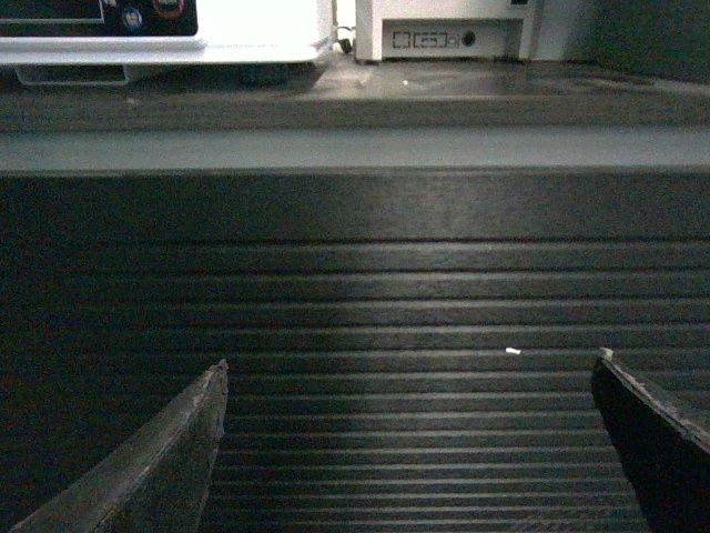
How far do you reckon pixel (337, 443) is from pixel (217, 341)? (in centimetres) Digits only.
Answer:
14.1
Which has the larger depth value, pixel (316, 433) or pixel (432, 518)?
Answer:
pixel (432, 518)
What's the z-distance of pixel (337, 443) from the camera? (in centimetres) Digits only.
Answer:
37.8
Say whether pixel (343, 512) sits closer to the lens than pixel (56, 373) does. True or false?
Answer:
False.
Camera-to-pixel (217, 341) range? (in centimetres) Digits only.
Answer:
31.4
